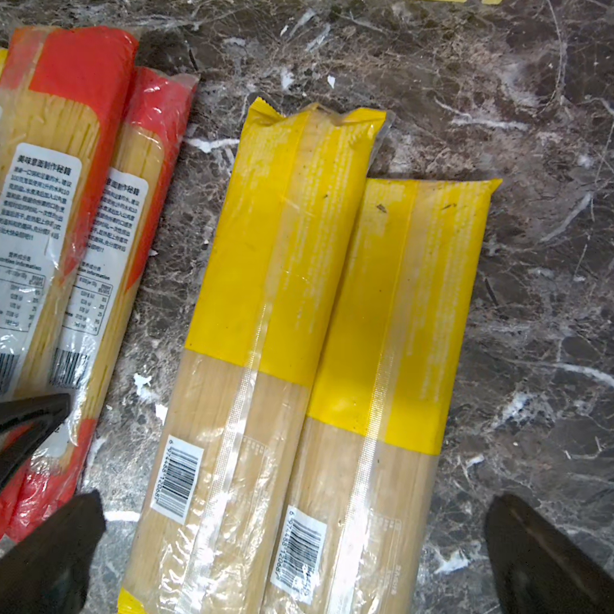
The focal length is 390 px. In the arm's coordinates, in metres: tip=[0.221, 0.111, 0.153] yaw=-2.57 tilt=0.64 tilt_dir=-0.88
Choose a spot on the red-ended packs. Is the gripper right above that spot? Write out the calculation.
Red-ended packs: at (45, 223)
Going straight down, the gripper lands at: (313, 430)
Error right in the picture ≈ -0.141 m
Error up in the picture ≈ 0.102 m
Picture right, in the arm's axes = (cos(yaw), sin(yaw)) = (cos(-2.57), sin(-2.57)) = (-0.841, -0.541)
Picture up, in the arm's axes = (-sin(yaw), cos(yaw)) = (0.541, -0.841)
Move = error right × picture right + error up × picture up = -0.141 × (-0.841, -0.541) + 0.102 × (0.541, -0.841) = (0.174, -0.010) m
Target = tip + move = (0.221, 0.111) + (0.174, -0.010) = (0.395, 0.101) m
Length of the move = √(0.174² + (-0.010)²) = 0.174 m
Lined up (within 0.02 m)? 0.174 ≥ 0.02, so no
